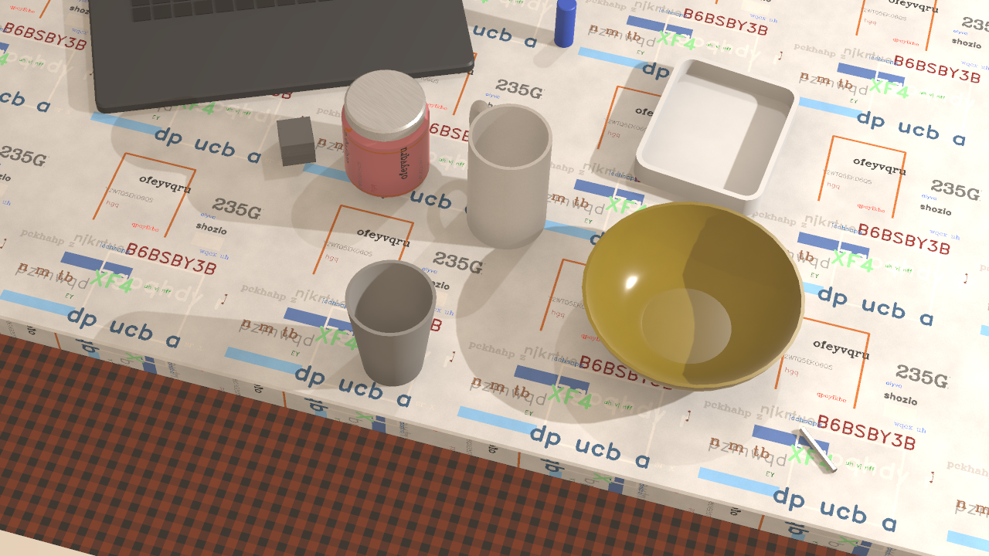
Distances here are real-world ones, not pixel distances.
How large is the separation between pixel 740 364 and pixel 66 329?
55.7cm

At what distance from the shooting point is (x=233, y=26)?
1765mm

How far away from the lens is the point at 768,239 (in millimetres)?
1598

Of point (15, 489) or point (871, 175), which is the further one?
point (15, 489)

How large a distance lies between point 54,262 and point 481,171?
0.38 metres

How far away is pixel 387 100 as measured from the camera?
1616 mm

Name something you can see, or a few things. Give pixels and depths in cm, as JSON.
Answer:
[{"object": "bowl", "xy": [693, 296], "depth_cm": 162.2}, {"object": "jar", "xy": [385, 133], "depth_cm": 160.0}]

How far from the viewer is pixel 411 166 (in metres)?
1.64

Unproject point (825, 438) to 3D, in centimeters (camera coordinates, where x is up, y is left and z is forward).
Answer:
(-13.0, -26.8, 155.4)

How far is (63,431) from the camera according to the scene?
2.30 m

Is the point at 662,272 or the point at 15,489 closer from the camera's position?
the point at 662,272

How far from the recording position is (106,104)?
5.614ft

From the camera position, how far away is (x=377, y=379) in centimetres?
156.5

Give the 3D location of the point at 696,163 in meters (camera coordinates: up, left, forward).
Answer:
(0.102, -0.179, 1.702)

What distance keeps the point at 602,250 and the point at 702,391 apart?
5.91 inches

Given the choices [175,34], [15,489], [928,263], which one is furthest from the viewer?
[15,489]

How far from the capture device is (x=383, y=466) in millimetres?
2288

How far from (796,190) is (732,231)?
0.352ft
